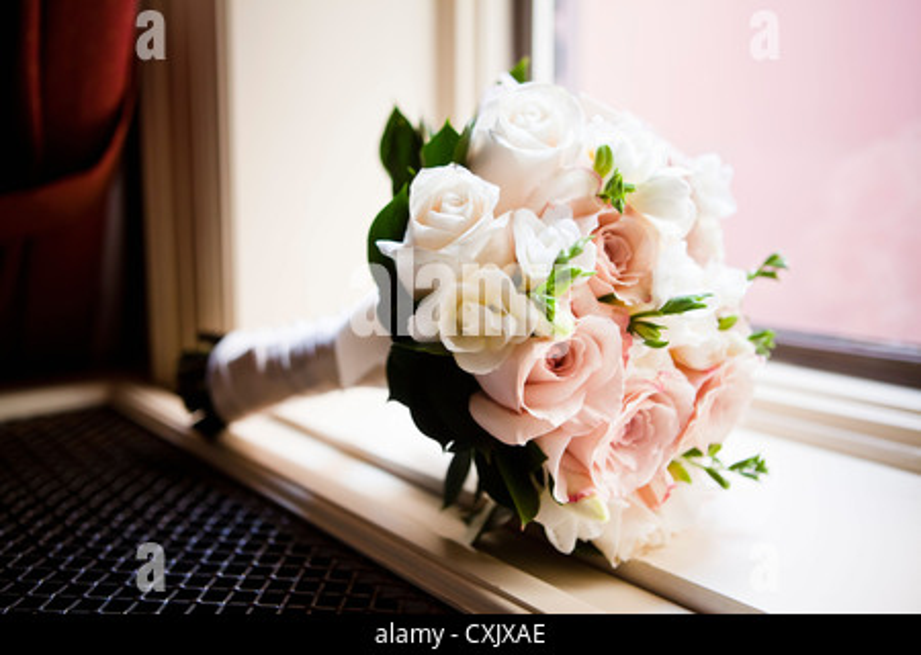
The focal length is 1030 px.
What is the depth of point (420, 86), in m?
0.818
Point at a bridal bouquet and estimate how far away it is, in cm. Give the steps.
Location: (565, 312)
Opposite edges: (484, 99), (655, 541)
Size in the image = sqrt((655 - 484)^2 + (541 - 99)^2) = 474 px
Physical size: about 20.8 cm
Depth = focal length * physical size / size in the image = 1030 * 20.8 / 474 = 45.2 cm
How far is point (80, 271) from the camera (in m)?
0.822
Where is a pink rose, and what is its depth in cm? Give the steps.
Location: (553, 389)
Opposite edges: (484, 428), (621, 351)
Size in the image = sqrt((621 - 484)^2 + (428 - 351)^2) = 157 px
Physical size: about 6.6 cm
Depth = focal length * physical size / size in the image = 1030 * 6.6 / 157 = 43.3 cm
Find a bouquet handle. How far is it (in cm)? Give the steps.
Location: (283, 365)
Opposite edges: (179, 391), (387, 336)
Size in the image = sqrt((387 - 179)^2 + (391 - 336)^2) = 215 px
Physical size: about 13.5 cm
Depth = focal length * physical size / size in the image = 1030 * 13.5 / 215 = 64.7 cm
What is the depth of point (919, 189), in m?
0.619
